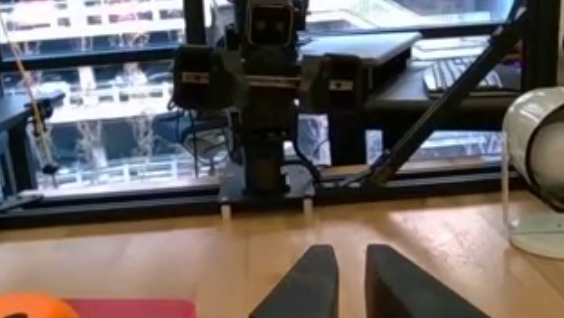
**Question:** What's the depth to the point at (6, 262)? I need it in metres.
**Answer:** 0.589 m

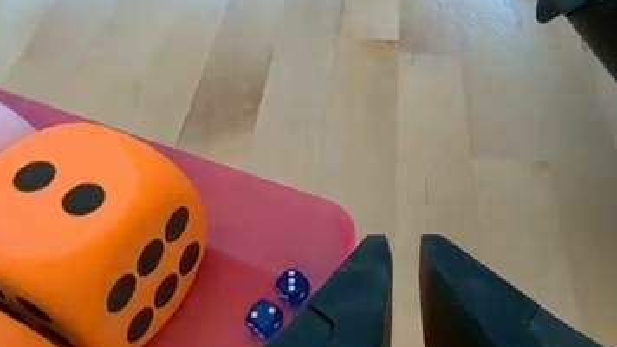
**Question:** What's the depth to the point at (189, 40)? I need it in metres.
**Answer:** 0.430 m

